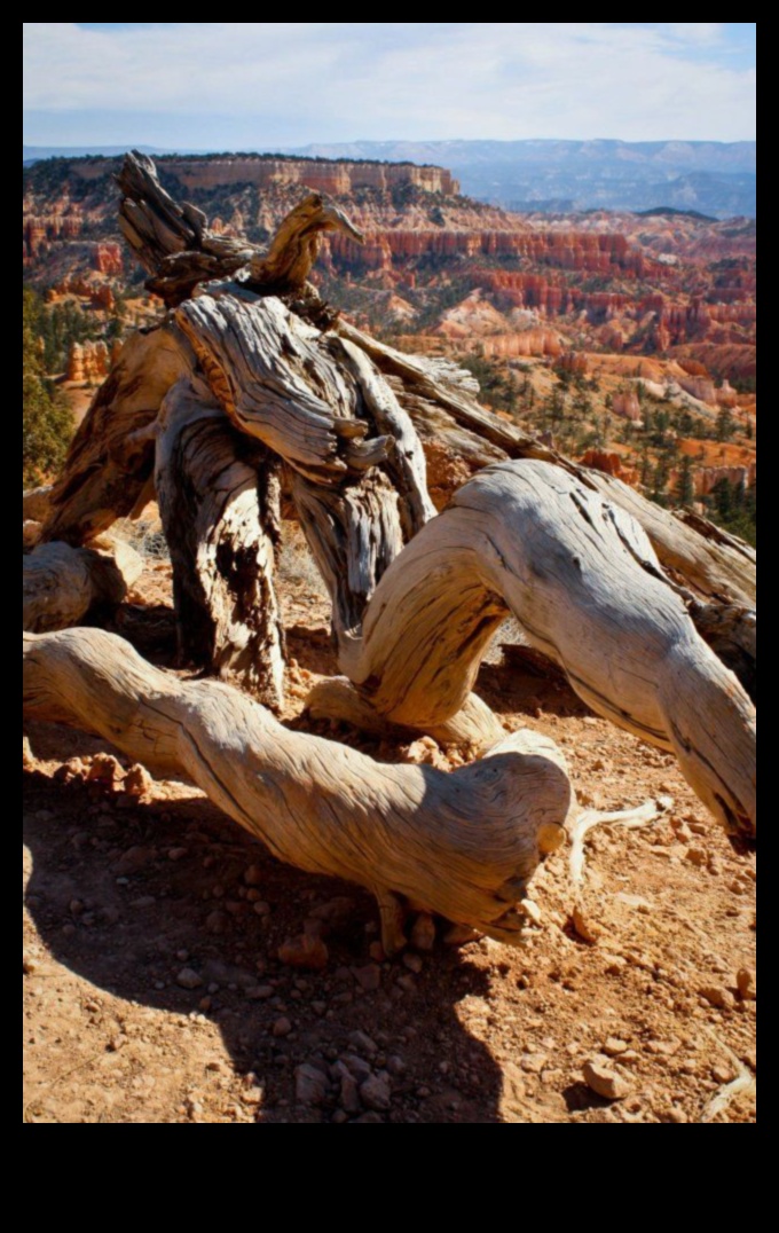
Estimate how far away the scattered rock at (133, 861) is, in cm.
331.6
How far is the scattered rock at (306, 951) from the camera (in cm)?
290.6
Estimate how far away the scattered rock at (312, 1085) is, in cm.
247.5
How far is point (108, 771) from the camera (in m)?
3.752
